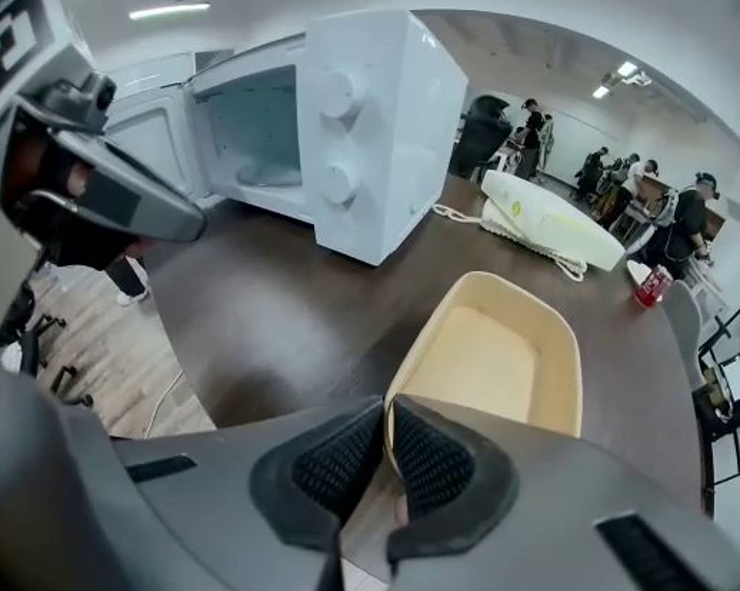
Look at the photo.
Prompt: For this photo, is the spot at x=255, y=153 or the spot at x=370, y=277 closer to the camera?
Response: The spot at x=370, y=277, it seems.

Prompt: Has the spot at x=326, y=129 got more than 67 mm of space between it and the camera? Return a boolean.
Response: True

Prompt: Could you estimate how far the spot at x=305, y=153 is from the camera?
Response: That's 197 mm.

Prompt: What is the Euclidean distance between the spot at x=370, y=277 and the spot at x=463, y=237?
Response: 195 mm

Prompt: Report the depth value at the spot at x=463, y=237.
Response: About 341 mm.

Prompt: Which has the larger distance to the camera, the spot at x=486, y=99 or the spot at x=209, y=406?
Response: The spot at x=486, y=99 is further.

